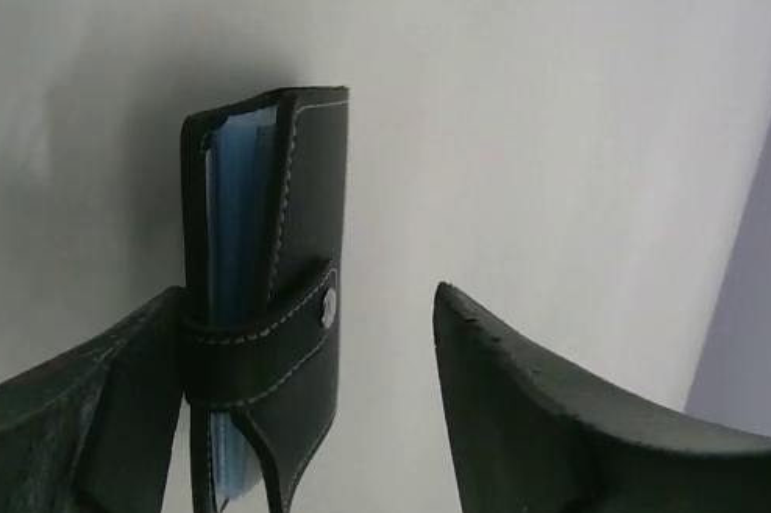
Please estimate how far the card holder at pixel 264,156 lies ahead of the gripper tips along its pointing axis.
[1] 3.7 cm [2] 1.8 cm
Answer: [2] 1.8 cm
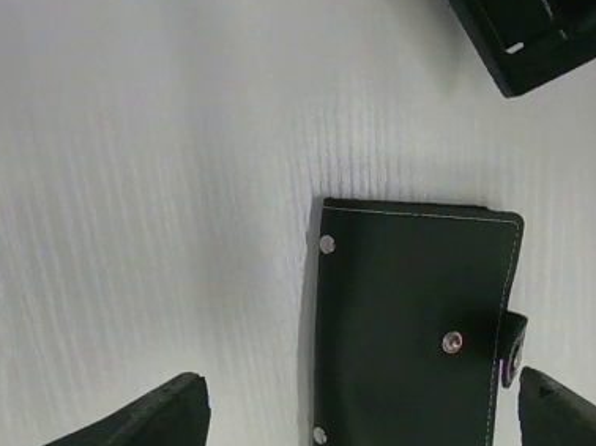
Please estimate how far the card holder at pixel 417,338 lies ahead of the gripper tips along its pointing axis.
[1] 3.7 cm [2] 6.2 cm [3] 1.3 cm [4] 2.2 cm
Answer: [2] 6.2 cm
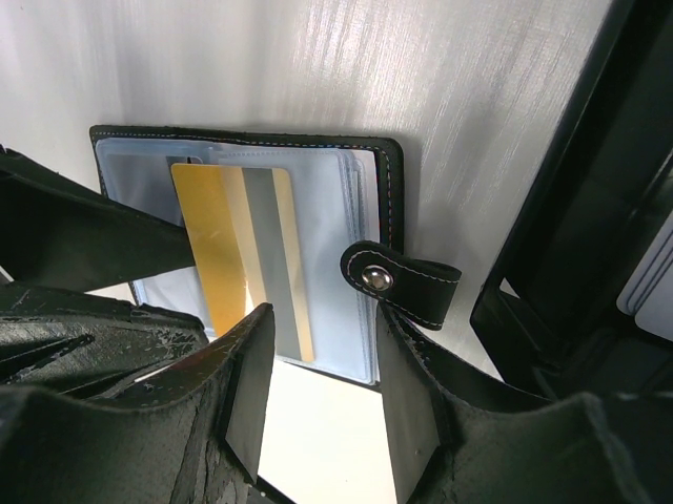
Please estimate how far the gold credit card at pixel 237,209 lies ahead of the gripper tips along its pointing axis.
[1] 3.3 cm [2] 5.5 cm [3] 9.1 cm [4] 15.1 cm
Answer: [1] 3.3 cm
